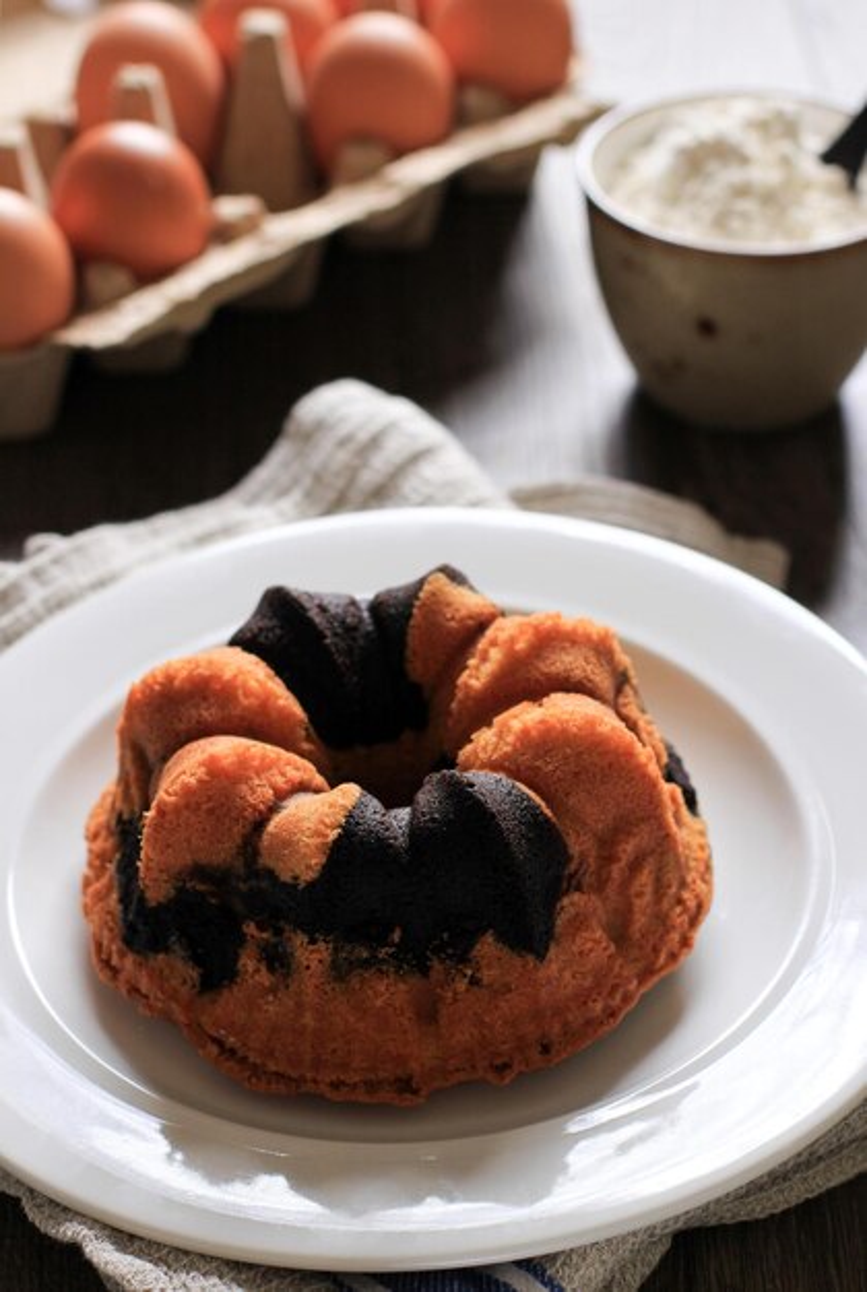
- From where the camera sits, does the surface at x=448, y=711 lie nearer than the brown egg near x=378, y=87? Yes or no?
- yes
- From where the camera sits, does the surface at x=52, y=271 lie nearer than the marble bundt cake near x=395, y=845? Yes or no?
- no
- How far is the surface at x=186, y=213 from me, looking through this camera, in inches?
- Approximately 30.9 inches.
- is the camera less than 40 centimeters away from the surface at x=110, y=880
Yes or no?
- no
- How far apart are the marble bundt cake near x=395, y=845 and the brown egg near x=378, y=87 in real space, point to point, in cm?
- It's about 35.8 centimeters.
